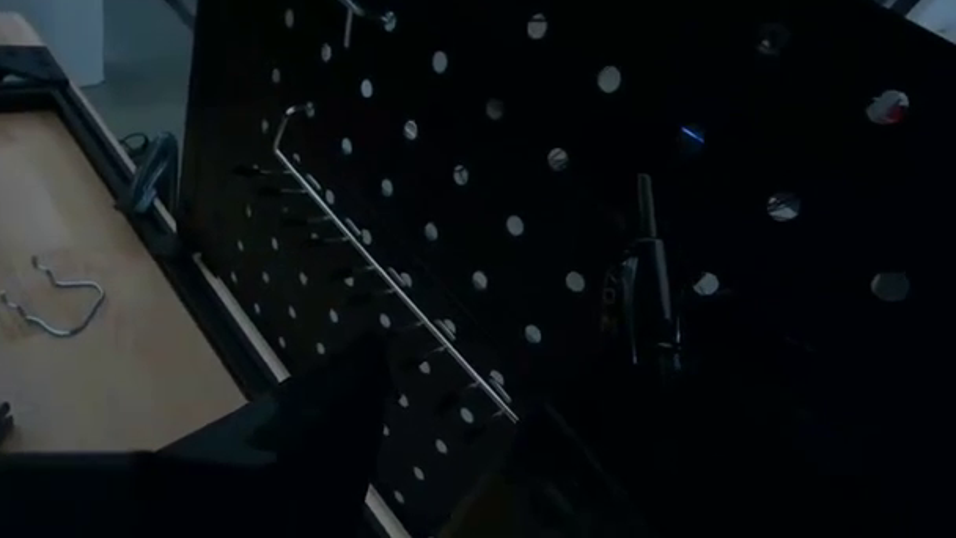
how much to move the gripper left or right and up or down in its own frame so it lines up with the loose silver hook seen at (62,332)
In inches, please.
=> 11.3 in to the left, 4.6 in down
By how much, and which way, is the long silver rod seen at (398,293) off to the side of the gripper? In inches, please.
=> 1.6 in to the left
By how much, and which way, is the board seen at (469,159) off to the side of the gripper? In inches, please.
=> 0.2 in to the left
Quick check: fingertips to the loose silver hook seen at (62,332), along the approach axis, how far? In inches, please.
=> 8.4 in
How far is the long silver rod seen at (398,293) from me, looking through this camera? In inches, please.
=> 10.8 in
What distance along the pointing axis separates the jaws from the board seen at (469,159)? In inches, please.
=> 4.9 in
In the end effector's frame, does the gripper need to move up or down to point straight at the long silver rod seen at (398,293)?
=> down
